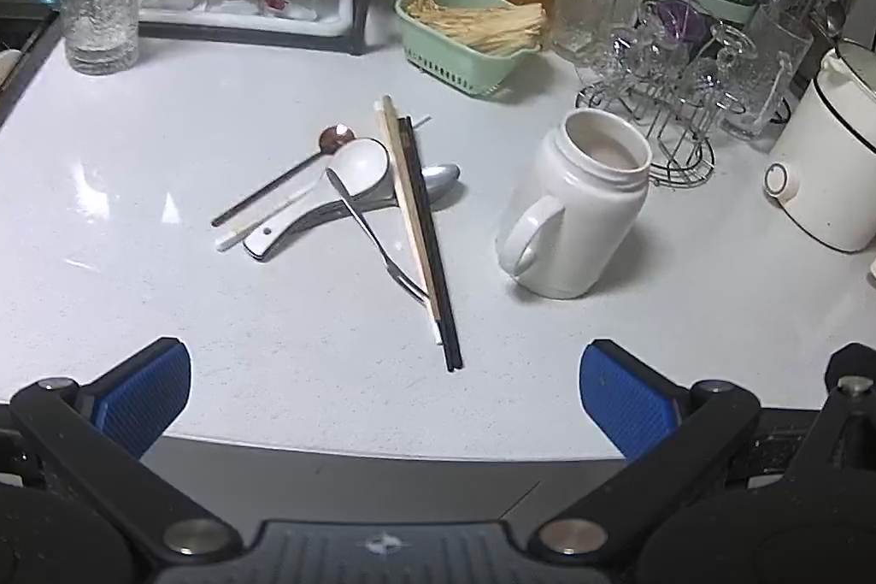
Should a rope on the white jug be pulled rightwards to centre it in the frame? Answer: No.
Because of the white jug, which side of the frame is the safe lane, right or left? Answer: Left.
